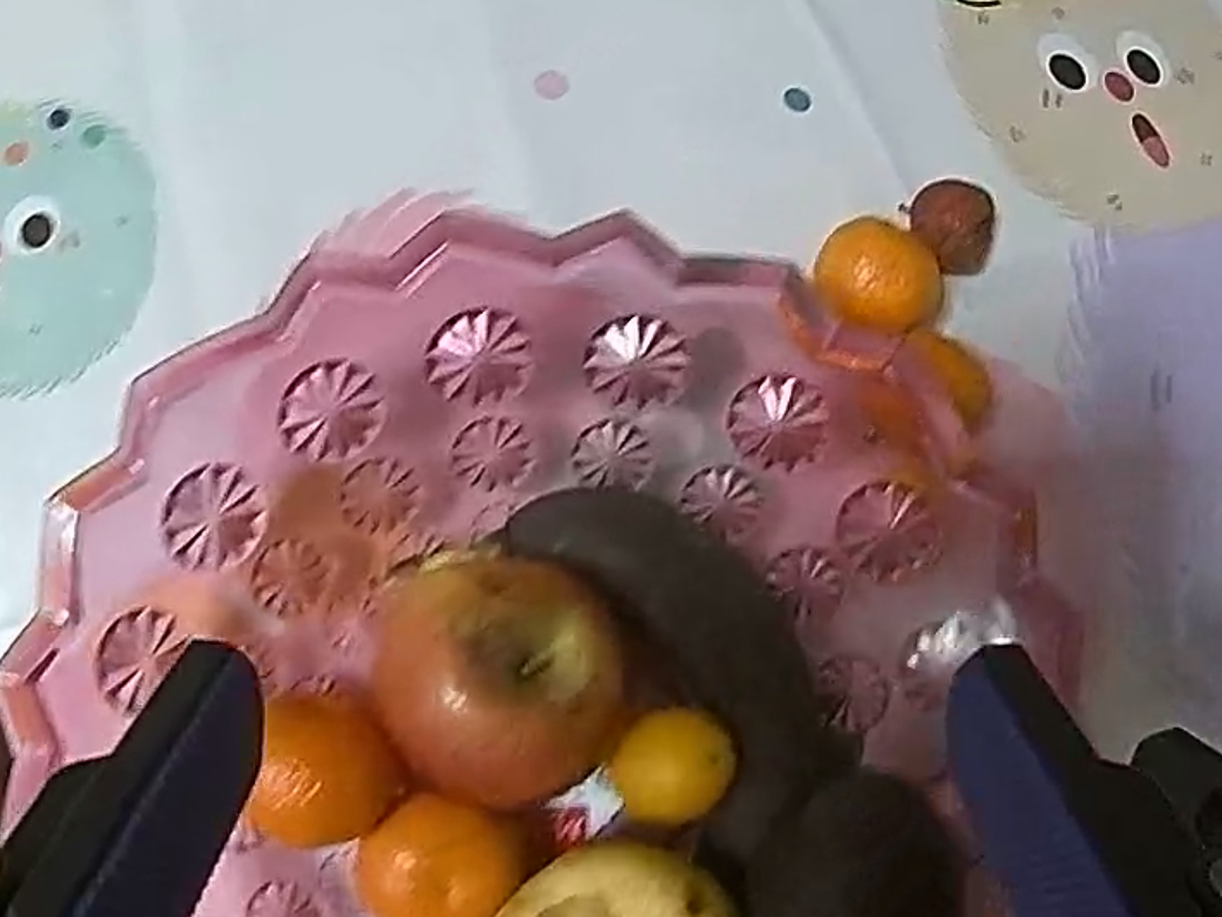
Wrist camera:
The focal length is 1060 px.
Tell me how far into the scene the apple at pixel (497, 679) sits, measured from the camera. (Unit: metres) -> 0.250 m
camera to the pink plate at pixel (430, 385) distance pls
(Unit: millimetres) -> 292 mm
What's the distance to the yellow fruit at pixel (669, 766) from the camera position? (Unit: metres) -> 0.262 m
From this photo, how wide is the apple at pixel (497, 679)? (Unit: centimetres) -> 6.4 cm
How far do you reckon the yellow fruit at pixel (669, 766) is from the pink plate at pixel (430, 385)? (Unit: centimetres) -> 12.2 cm
